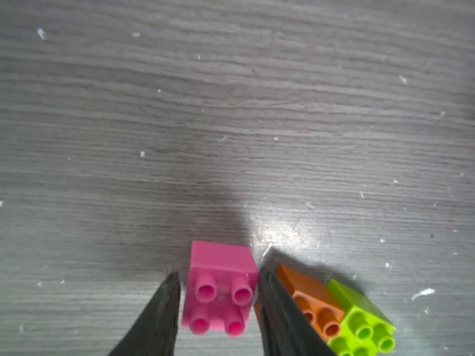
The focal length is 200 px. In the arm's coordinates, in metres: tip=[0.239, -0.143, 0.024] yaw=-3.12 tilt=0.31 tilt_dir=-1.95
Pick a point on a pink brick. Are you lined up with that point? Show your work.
Pink brick: at (220, 293)
Spot straight below the gripper: (217, 284)
Offset right in the picture ≈ 0.001 m
Offset up in the picture ≈ 0.002 m
Picture right, in the arm's axes = (cos(yaw), sin(yaw)) = (cos(-3.12), sin(-3.12)) = (-1.000, -0.022)
Picture up, in the arm's axes = (-sin(yaw), cos(yaw)) = (0.022, -1.000)
Move = offset right × picture right + offset up × picture up = 0.001 × (-1.000, -0.022) + 0.002 × (0.022, -1.000) = (-0.001, -0.002) m
Goal = tip + move = (0.239, -0.143) + (-0.001, -0.002) = (0.238, -0.145) m
Length of the move = √((-0.001)² + (-0.002)²) = 0.002 m
Lined up (within 0.02 m)? 0.002 < 0.02, so yes
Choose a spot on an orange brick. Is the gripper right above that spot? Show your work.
Orange brick: at (313, 295)
Spot straight below the gripper: (217, 284)
Offset right in the picture ≈ 0.047 m
Offset up in the picture ≈ -0.007 m
Picture right, in the arm's axes = (cos(yaw), sin(yaw)) = (cos(-3.12), sin(-3.12)) = (-1.000, -0.022)
Picture up, in the arm's axes = (-sin(yaw), cos(yaw)) = (0.022, -1.000)
Move = offset right × picture right + offset up × picture up = 0.047 × (-1.000, -0.022) + (-0.007) × (0.022, -1.000) = (-0.047, 0.006) m
Goal = tip + move = (0.239, -0.143) + (-0.047, 0.006) = (0.192, -0.137) m
Length of the move = √((-0.047)² + 0.006²) = 0.047 m
Lined up (within 0.02 m)? 0.047 ≥ 0.02, so no
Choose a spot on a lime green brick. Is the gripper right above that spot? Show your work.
Lime green brick: at (358, 320)
Spot straight below the gripper: (217, 284)
Offset right in the picture ≈ 0.071 m
Offset up in the picture ≈ -0.020 m
Picture right, in the arm's axes = (cos(yaw), sin(yaw)) = (cos(-3.12), sin(-3.12)) = (-1.000, -0.022)
Picture up, in the arm's axes = (-sin(yaw), cos(yaw)) = (0.022, -1.000)
Move = offset right × picture right + offset up × picture up = 0.071 × (-1.000, -0.022) + (-0.020) × (0.022, -1.000) = (-0.071, 0.018) m
Goal = tip + move = (0.239, -0.143) + (-0.071, 0.018) = (0.168, -0.125) m
Length of the move = √((-0.071)² + 0.018²) = 0.073 m
Lined up (within 0.02 m)? 0.073 ≥ 0.02, so no
